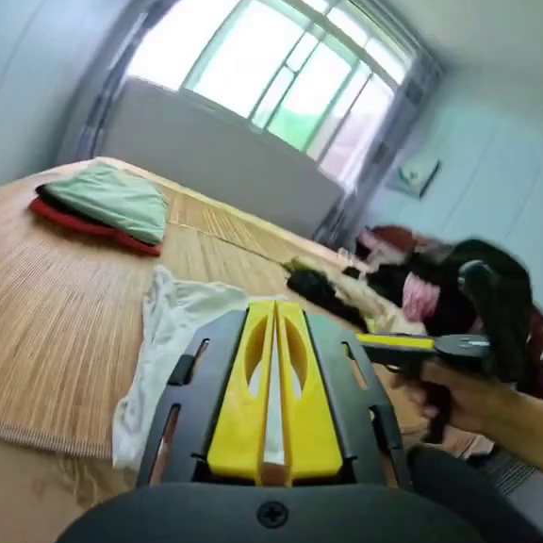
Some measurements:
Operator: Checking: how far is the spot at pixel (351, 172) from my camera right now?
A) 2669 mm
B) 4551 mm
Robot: A
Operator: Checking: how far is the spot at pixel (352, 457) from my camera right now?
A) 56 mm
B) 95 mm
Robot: A
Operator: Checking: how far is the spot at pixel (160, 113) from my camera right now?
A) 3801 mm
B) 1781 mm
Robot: B
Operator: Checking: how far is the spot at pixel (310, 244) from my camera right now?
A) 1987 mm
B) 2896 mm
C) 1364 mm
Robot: A
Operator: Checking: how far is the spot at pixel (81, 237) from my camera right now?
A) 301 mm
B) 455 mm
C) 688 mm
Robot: B
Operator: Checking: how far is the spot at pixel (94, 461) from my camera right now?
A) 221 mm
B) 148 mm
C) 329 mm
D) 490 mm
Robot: B
